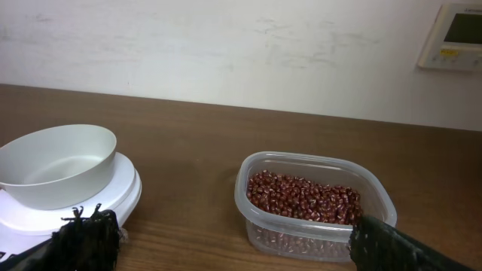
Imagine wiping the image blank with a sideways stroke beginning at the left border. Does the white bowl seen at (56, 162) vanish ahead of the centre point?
Yes.
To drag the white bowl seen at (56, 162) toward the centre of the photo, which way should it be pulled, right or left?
Right.
